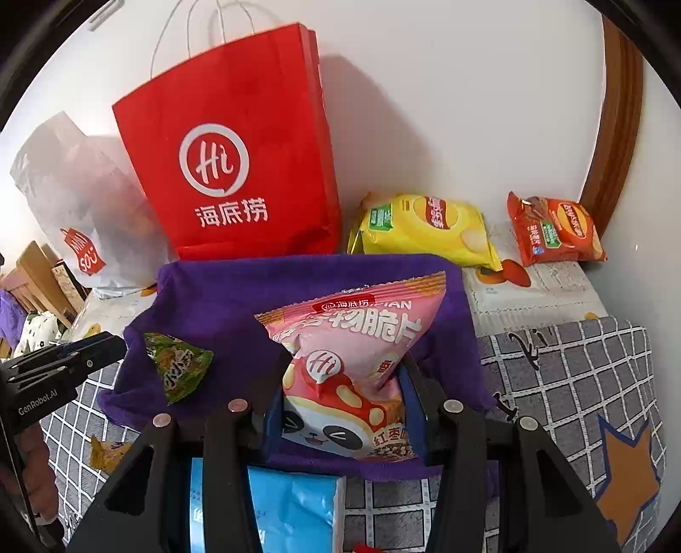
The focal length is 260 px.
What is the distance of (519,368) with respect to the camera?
0.198 m

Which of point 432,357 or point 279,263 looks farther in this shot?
point 279,263

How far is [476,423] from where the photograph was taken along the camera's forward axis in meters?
0.064

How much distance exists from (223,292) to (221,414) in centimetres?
25.0

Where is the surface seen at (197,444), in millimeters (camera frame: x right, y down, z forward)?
(-45, 47, 60)

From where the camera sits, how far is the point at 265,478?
0.118m

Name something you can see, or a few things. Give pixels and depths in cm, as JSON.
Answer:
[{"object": "grid cloth", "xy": [553, 382], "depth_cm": 18.2}, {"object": "pink bag", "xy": [353, 340], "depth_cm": 9.0}, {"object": "blue pack", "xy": [293, 505], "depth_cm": 10.6}, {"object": "yellow chips", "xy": [425, 230], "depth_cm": 29.4}]

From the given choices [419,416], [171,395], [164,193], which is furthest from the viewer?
[164,193]

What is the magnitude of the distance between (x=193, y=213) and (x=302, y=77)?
0.198m

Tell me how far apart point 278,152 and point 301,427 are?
0.731 feet

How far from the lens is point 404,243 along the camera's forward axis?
28.7 centimetres

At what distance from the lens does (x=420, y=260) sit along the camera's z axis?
10.47 inches

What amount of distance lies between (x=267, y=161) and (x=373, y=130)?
0.516ft

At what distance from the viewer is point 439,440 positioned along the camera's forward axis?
63 millimetres

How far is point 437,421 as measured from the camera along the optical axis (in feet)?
0.223

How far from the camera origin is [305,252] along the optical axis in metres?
0.297

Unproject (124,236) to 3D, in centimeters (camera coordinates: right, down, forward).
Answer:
(-30.1, -7.3, 25.7)

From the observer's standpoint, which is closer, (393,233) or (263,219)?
(263,219)
